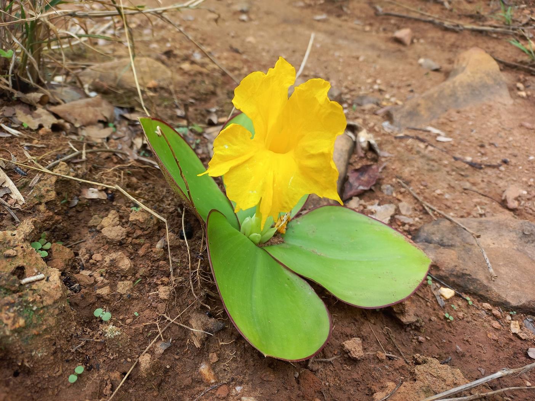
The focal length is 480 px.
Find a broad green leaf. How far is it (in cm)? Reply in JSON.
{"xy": [352, 257], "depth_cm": 28.5}
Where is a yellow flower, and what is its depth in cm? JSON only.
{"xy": [279, 142], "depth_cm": 24.4}
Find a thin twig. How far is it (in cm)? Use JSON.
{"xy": [458, 223], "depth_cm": 32.8}
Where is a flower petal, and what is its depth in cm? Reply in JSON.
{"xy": [312, 137], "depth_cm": 22.9}
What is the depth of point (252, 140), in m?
0.231
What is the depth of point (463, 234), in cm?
31.9
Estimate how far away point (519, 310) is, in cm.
28.5
